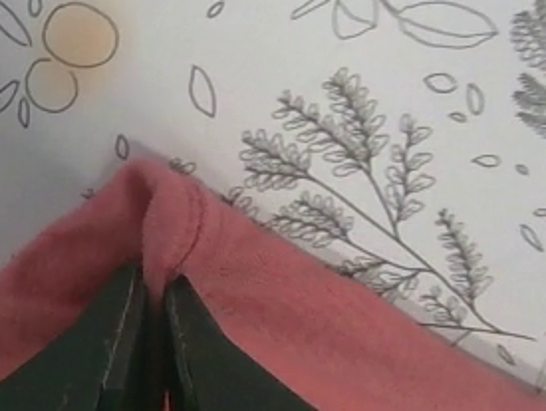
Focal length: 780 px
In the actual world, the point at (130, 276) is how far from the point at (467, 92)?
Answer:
7.5 cm
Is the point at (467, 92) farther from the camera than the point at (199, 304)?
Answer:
Yes
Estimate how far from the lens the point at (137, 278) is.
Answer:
13.5 cm
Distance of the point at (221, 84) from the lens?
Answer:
14.1 cm
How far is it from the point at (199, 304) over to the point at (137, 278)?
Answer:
1.7 cm
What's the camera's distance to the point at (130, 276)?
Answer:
13.5 cm
